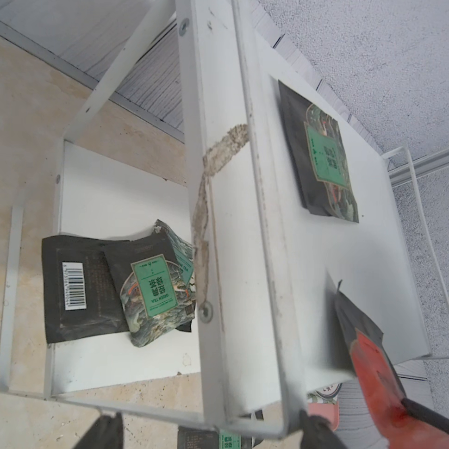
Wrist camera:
Relative to the jaws, the side-to-side position of the green label @ [150, 270] is 46 mm to the left.
To be level with the green label @ [150, 270], the gripper must still advance 186 mm.
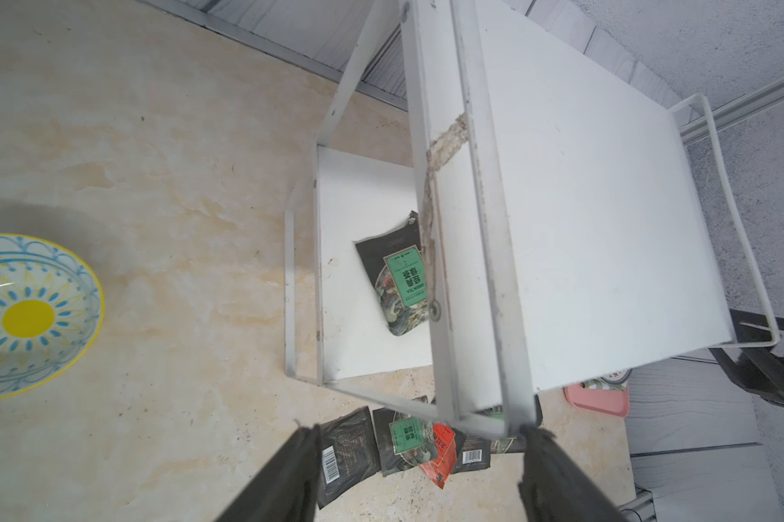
Relative to the jaws, the side-to-side position of the green label @ [403, 263] is 6 mm to the left.
To be level with the green label @ [403, 263], the gripper must still advance 199 mm.
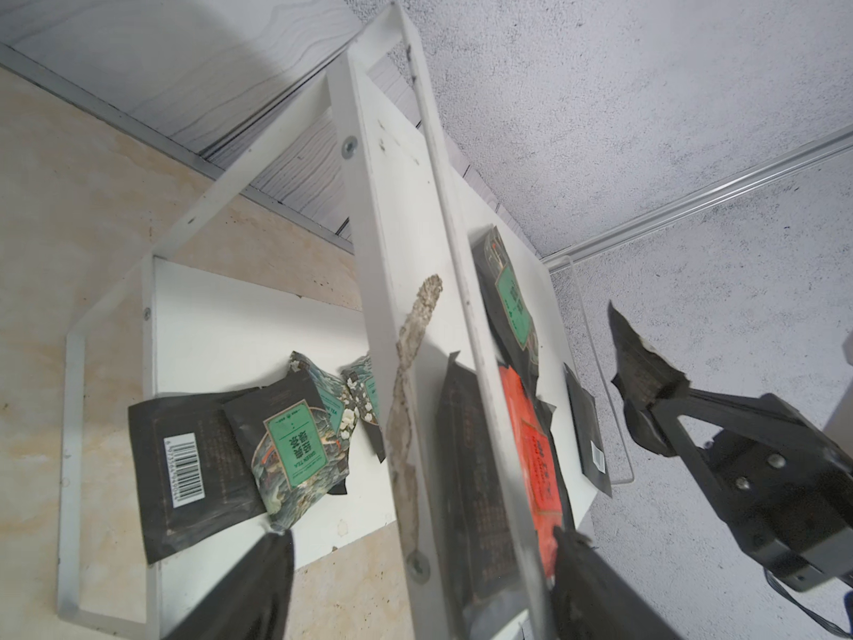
Relative to the jaws, the side-to-side position of the green label @ [291, 425] is 83 mm to the left.
To be level with the green label @ [291, 425], the gripper must still advance 138 mm.
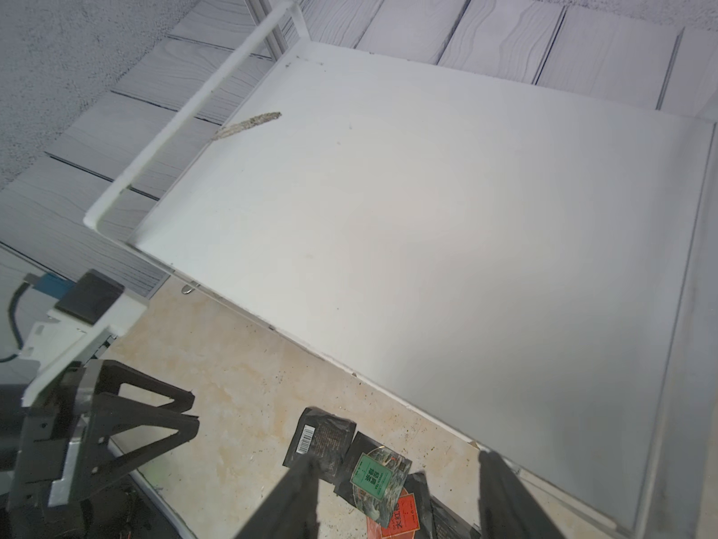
Relative to the jaws, the side-to-side position of the green label is 41 mm to the left.
To be level with the green label, the gripper must still advance 197 mm.
